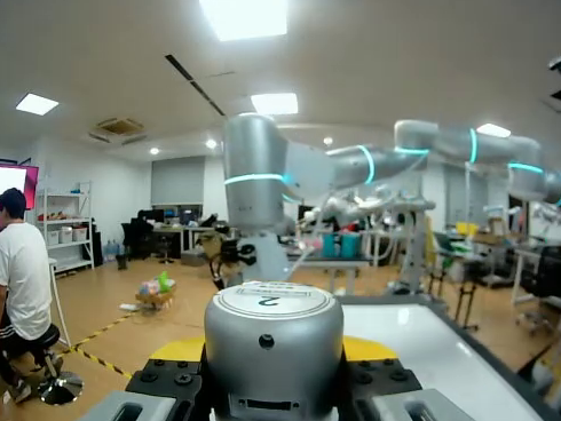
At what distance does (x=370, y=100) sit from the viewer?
115.48 inches

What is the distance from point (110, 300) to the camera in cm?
229.8

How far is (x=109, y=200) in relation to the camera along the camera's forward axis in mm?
4331

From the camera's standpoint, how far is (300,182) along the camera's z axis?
435 mm

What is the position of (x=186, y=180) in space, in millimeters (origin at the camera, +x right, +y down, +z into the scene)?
(-2177, -735, 5308)

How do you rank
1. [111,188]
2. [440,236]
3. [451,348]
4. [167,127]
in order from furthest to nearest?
[111,188] > [167,127] > [440,236] > [451,348]

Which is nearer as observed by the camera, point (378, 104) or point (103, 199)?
point (378, 104)

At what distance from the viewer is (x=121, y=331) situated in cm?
165.4

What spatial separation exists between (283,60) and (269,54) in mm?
171

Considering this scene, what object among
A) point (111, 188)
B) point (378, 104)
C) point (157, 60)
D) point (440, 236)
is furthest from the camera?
point (111, 188)

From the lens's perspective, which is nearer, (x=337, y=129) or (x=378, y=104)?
(x=378, y=104)

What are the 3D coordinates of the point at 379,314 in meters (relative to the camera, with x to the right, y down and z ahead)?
(0.298, 0.303, 0.634)

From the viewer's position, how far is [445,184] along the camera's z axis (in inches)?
155.42

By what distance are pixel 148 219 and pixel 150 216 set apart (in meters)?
0.078

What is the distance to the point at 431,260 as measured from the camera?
117.30 inches

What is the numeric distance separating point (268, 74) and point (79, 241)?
13.702 ft

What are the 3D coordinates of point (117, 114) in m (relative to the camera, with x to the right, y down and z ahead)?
(-2.467, -1.536, 2.898)

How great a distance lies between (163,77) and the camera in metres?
2.248

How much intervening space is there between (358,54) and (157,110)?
2.826 metres

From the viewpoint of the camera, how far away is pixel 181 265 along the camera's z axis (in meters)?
4.474

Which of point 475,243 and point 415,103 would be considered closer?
point 415,103

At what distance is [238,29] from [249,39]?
0.245 m

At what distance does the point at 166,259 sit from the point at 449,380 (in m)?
5.441
